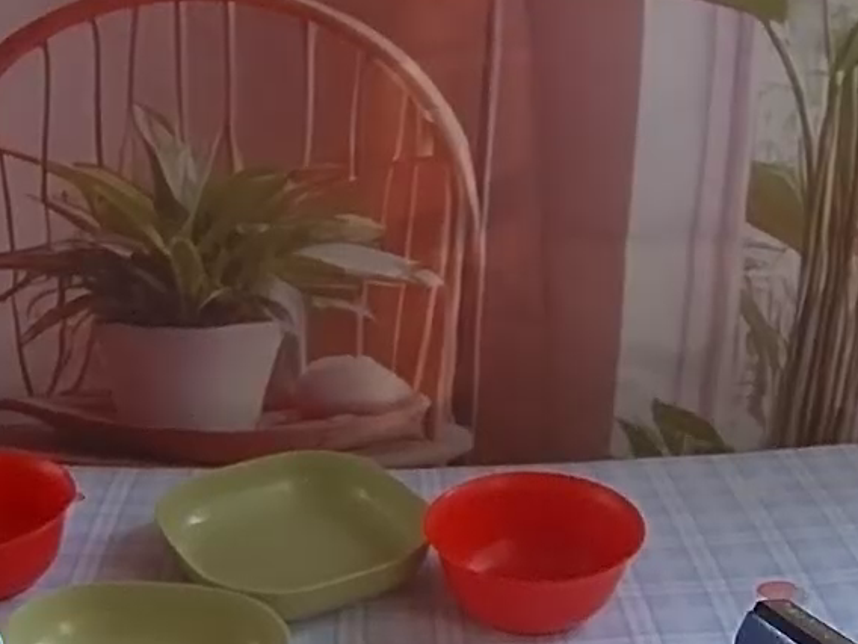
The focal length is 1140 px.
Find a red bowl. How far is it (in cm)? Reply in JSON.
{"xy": [515, 541], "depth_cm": 64.4}
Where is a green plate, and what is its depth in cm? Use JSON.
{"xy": [307, 534], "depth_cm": 68.4}
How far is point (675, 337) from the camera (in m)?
0.88
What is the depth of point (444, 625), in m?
0.60
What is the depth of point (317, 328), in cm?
85.8
